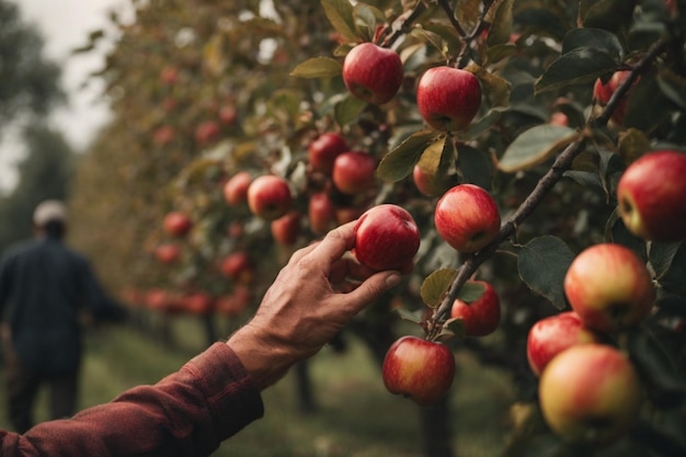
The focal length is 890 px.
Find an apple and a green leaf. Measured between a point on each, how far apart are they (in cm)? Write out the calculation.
Apple: pixel (590, 393), depth ≈ 71.1 cm
Green leaf: pixel (575, 69), depth ≈ 90.8 cm
Gap across the image ≈ 29.6 cm
Depth gap = 90.8 − 71.1 = 19.7 cm
Distance = √(gap across the image² + depth gap²) = √(29.6² + 19.7²) = 35.6 cm
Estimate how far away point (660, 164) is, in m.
0.76
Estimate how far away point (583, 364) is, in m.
0.72
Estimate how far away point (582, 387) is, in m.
0.71
